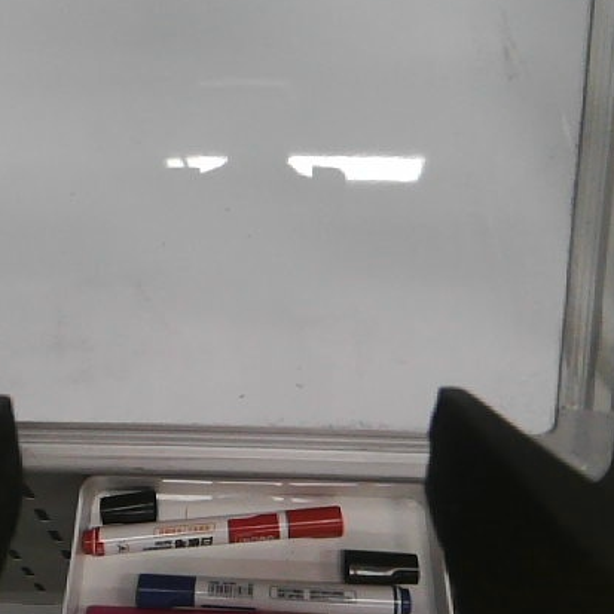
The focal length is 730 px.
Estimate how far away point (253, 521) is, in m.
0.281
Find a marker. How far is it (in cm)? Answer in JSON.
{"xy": [321, 522], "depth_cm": 27.8}
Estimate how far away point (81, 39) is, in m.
0.252
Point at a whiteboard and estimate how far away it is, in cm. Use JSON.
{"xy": [150, 165], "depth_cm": 26.1}
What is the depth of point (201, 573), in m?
0.279
